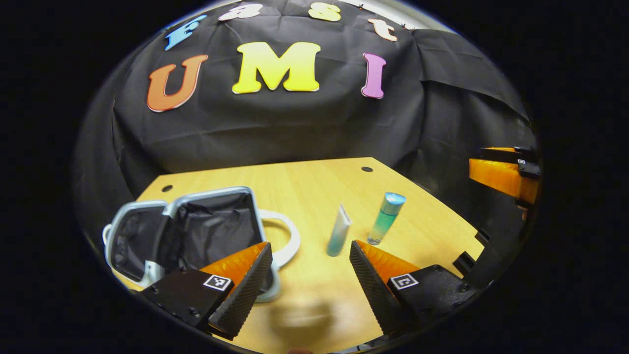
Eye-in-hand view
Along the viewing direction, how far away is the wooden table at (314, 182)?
Close to 52 cm.

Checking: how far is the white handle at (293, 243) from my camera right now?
26 cm.

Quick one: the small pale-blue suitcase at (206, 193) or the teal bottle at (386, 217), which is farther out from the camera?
My answer is the small pale-blue suitcase.

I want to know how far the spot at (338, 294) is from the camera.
Estimated at 19 cm.

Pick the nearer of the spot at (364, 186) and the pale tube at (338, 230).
The pale tube at (338, 230), it seems.

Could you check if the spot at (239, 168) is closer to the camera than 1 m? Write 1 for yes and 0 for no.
1

